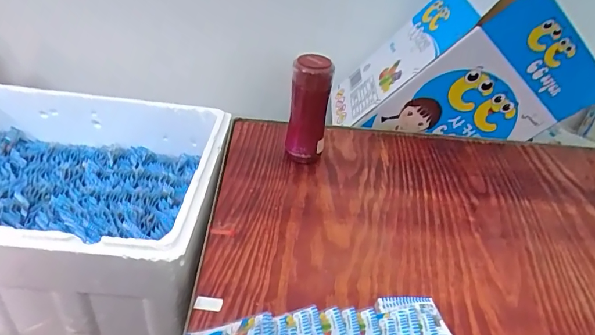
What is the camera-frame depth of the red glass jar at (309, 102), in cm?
72.6
